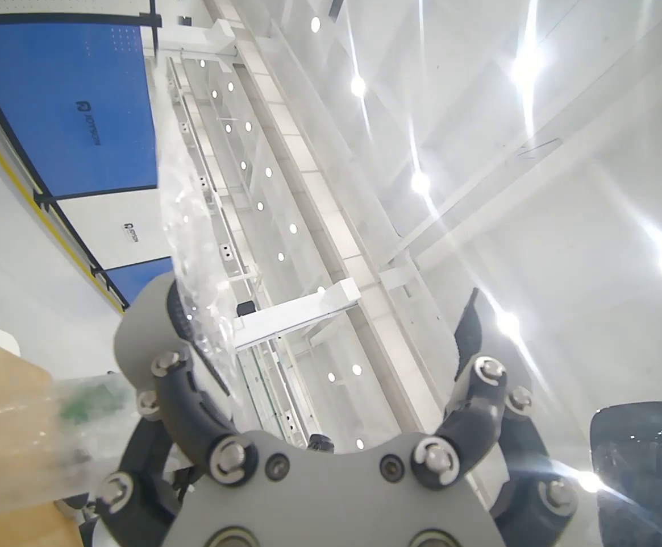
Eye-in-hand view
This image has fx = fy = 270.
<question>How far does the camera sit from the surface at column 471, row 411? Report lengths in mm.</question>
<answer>70 millimetres</answer>
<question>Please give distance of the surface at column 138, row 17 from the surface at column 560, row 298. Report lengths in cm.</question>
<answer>514.1 centimetres</answer>
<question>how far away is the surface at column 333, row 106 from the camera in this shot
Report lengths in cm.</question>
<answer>593.2 centimetres</answer>
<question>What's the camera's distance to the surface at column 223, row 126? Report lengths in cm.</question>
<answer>811.4 centimetres</answer>
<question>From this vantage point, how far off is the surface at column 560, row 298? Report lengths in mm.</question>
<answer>3582 millimetres</answer>
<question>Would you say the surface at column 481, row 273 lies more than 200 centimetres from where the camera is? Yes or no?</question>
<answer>Yes</answer>
